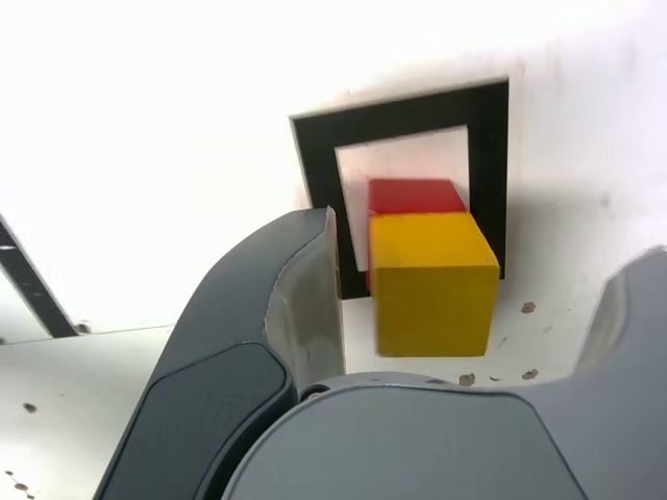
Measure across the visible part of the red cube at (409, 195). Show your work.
True size ≈ 4.0 cm
Edges: (368, 201), (454, 190)
Apparent size = √((454 − 368)² + (201 − 190)²) = 87 px
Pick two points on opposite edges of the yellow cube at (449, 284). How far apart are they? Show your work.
True size ≈ 4.1 cm
Edges: (372, 287), (497, 283)
Apparent size = √((497 − 372)² + (287 − 283)²) = 125 px
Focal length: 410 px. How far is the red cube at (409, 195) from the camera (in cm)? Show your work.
Distance from the camera = focal length × true size ÷ apparent size = 410 × 4.0 ÷ 87 = 18.9 cm
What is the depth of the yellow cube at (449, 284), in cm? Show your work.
Distance from the camera = focal length × true size ÷ apparent size = 410 × 4.1 ÷ 125 = 13.4 cm
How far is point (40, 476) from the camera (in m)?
0.349
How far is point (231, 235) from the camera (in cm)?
22.1
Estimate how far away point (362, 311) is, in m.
0.243
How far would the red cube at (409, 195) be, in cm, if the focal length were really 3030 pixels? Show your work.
Distance from the camera = focal length × true size ÷ apparent size = 3030 × 4.0 ÷ 87 = 139.3 cm
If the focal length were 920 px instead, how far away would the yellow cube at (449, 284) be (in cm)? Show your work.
Distance from the camera = focal length × true size ÷ apparent size = 920 × 4.1 ÷ 125 = 30.2 cm
